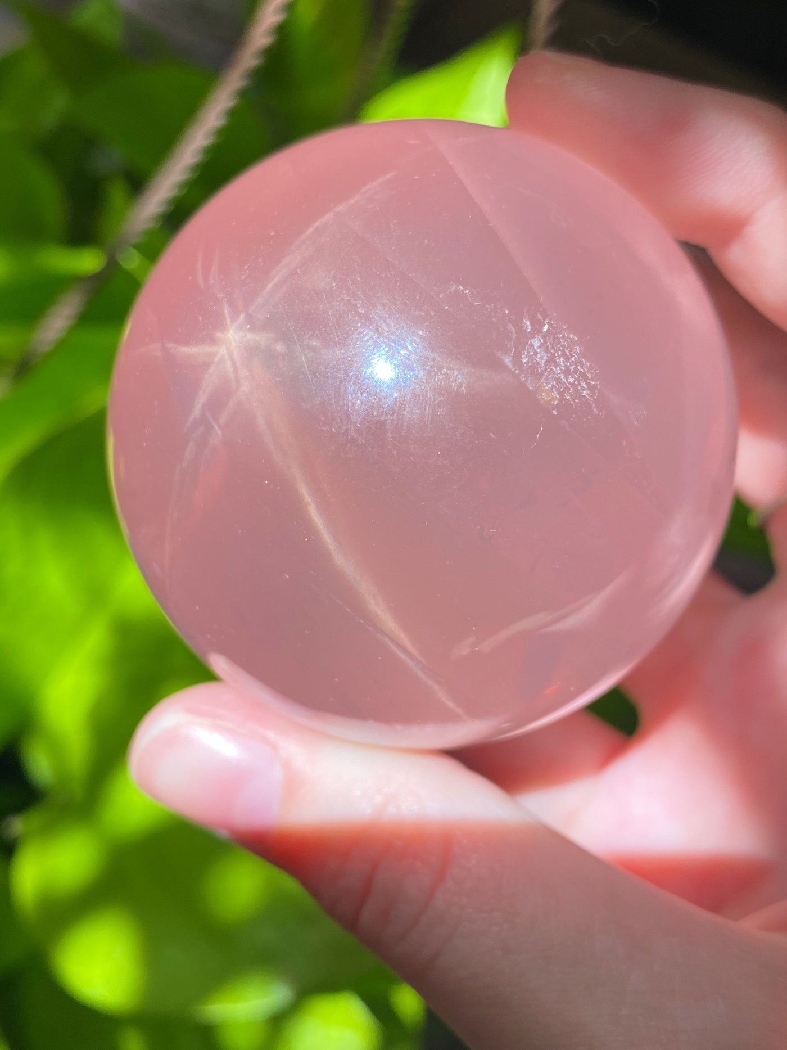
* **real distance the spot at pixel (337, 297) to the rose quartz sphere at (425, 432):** 16mm
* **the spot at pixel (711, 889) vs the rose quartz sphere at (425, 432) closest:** the rose quartz sphere at (425, 432)
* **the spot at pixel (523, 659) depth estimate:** 137mm
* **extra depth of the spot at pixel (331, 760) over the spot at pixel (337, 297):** 21mm
